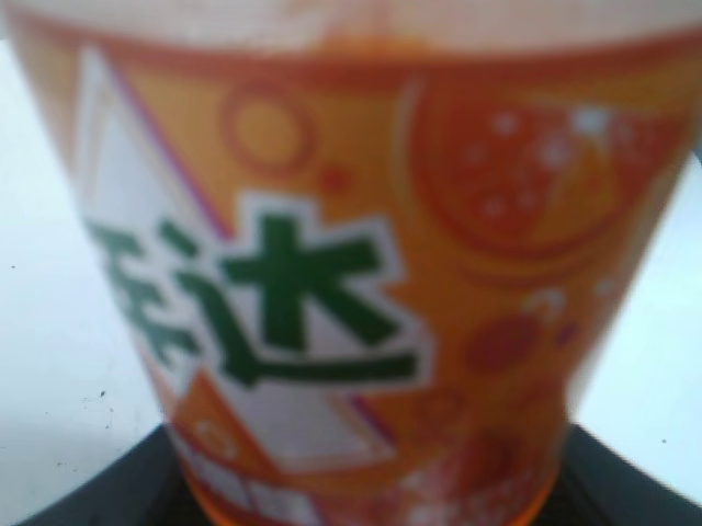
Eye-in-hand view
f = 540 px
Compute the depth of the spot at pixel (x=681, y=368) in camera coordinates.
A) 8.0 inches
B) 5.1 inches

A)

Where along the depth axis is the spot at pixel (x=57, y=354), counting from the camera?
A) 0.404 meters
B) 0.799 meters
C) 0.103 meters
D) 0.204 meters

D)

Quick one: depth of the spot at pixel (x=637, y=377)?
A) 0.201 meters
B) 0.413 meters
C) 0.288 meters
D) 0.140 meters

A)

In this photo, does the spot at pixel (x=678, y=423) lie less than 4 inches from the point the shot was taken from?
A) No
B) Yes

A)

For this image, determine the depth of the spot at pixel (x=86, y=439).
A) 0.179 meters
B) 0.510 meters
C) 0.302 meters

A)

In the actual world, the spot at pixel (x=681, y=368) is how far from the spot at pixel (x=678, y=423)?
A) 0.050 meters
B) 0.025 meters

B)

